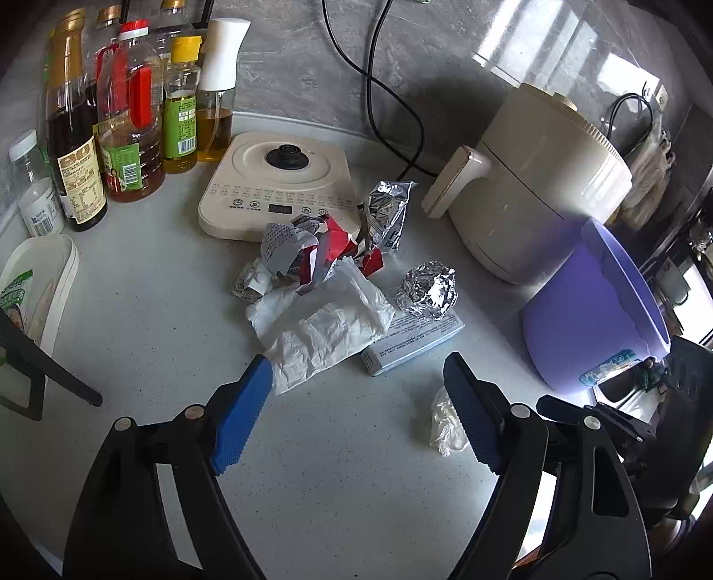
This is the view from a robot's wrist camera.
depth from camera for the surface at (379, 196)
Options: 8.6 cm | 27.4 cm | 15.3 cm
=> 27.4 cm
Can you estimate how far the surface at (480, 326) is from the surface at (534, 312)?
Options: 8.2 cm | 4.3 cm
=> 8.2 cm
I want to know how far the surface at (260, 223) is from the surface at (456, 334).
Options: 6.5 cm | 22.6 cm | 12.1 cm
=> 22.6 cm
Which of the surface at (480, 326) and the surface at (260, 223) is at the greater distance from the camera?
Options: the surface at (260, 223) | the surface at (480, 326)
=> the surface at (480, 326)
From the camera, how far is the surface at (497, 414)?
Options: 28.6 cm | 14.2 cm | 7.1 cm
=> 7.1 cm
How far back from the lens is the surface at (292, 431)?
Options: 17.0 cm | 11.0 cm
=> 17.0 cm
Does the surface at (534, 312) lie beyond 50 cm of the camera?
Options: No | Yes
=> No
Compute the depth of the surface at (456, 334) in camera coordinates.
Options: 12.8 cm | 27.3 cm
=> 27.3 cm
